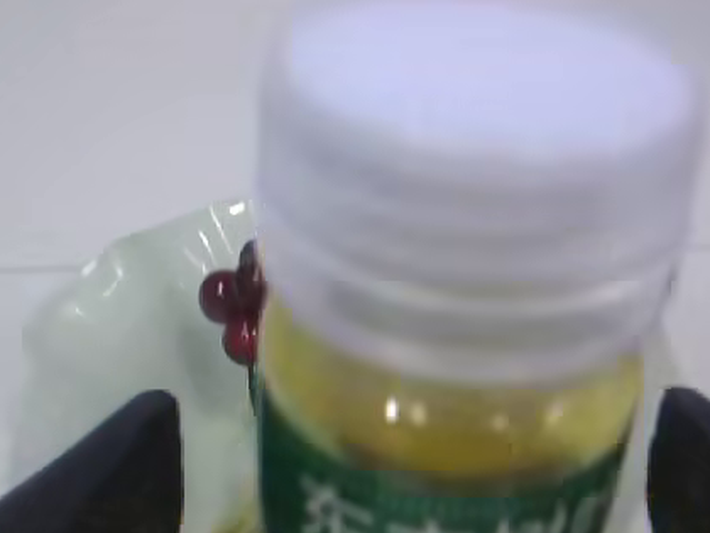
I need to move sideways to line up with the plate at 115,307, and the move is 11 centimetres left.
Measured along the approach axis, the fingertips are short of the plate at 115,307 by 17 centimetres.
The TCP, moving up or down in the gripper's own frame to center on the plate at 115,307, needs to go 6 centimetres down.
